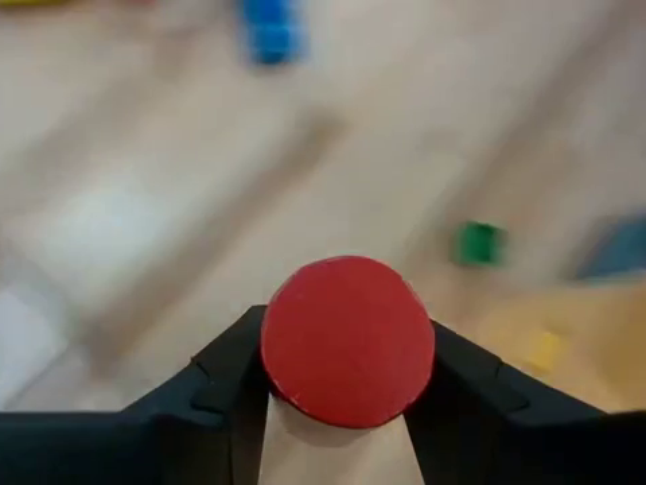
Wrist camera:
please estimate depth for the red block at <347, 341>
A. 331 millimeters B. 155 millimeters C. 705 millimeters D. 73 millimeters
D
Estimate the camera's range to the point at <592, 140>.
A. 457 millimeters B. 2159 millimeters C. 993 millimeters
A
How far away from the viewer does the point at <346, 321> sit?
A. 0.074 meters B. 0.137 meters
A
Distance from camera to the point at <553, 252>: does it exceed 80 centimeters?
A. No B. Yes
A
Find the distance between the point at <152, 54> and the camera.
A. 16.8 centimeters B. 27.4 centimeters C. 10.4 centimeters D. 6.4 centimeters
B
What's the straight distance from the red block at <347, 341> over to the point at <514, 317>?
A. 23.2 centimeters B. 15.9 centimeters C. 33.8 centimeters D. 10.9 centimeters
C
